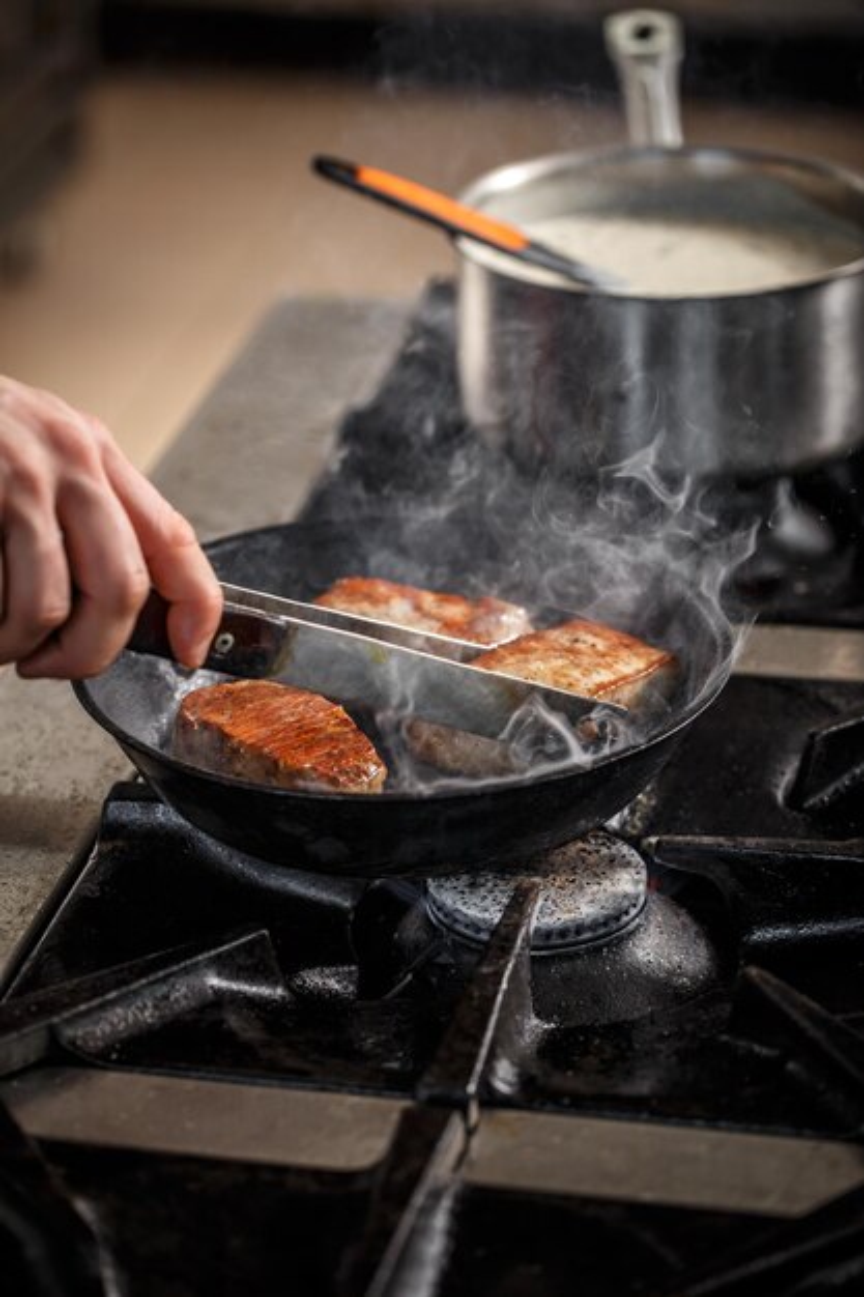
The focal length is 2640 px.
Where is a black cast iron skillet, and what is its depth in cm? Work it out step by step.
Position in the image: (442, 811)
Edge pixels: (100, 724), (722, 680)
Size in pixels = √((722 - 100)² + (724 - 680)²) = 624 px
Actual size ≈ 25.0 cm
Depth = focal length · actual size / size in pixels = 2640 · 25.0 / 624 = 105.8 cm
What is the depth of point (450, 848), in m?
1.049
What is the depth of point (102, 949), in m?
1.077
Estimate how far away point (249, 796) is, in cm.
103.0
